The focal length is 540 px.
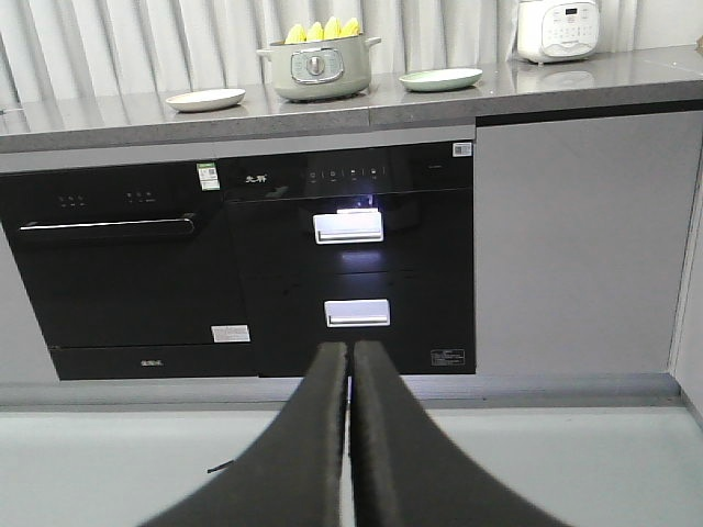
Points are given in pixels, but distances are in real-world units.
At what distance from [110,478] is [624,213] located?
135.9 centimetres

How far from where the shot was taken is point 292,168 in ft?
4.079

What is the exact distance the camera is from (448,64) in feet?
5.636

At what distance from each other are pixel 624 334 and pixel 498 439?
39.9cm

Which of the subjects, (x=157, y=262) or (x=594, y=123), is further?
(x=157, y=262)

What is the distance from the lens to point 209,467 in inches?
53.38

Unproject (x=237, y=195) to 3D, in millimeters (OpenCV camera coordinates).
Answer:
(-266, -121, 1285)

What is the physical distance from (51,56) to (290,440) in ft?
7.005

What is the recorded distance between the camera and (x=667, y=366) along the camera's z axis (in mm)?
1359

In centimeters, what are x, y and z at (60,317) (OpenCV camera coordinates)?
(-77.7, 19.0, 147.7)

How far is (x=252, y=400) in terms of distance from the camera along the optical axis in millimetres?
1540

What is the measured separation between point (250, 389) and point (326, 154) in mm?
713

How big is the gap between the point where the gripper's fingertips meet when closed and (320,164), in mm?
1136

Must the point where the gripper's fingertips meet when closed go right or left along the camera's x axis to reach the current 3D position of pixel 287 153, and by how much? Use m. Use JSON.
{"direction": "left", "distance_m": 0.143}

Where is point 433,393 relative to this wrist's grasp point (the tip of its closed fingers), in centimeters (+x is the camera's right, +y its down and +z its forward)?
(22.2, 36.4, 134.9)

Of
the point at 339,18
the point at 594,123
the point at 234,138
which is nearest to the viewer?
the point at 594,123

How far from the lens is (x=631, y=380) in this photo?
138.8 centimetres

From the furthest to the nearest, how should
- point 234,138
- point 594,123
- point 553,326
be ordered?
point 553,326, point 234,138, point 594,123

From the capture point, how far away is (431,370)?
143.7 centimetres

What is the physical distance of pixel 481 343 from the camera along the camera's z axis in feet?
4.543

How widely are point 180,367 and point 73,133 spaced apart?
66.6 centimetres

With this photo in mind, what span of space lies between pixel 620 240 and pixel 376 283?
0.563 meters

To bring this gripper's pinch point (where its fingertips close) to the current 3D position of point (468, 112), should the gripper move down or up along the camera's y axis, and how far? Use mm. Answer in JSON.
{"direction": "up", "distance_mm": 312}

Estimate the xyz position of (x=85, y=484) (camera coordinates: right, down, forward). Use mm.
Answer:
(-646, 579, 1339)

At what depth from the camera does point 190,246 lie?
135.1 centimetres

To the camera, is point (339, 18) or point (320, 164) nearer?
point (320, 164)

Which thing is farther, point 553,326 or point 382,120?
point 553,326
